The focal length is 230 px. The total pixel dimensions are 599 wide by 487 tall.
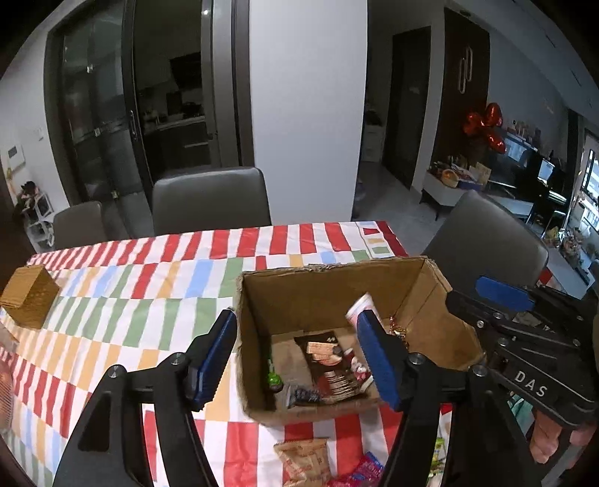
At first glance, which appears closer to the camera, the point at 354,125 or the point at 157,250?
the point at 157,250

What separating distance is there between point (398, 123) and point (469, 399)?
11.031ft

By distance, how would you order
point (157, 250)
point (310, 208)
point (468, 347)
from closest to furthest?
point (468, 347) → point (157, 250) → point (310, 208)

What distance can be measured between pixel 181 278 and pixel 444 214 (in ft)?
8.134

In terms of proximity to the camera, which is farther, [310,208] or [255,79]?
[310,208]

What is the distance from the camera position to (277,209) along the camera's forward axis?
1403 mm

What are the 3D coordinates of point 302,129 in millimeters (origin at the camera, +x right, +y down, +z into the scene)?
(30, -659, 1090)

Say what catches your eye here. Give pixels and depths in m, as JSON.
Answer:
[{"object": "dark cracker pack", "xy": [331, 365], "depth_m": 0.280}, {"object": "open cardboard box", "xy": [326, 296], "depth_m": 0.282}, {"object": "dining table", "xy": [157, 285], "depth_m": 0.421}]

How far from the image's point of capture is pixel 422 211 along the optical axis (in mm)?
2126

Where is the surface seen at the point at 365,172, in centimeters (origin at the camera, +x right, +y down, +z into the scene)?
(93.2, -110.7, 286.4)

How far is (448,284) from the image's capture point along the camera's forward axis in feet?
0.737

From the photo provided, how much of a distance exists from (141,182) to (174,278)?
1256mm

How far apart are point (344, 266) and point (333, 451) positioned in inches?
9.41

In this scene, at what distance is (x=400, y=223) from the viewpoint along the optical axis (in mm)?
1937

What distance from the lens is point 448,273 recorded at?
2.133ft

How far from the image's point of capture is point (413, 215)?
2.072 metres

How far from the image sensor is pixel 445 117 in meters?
1.613

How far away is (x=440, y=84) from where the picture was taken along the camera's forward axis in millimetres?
1448
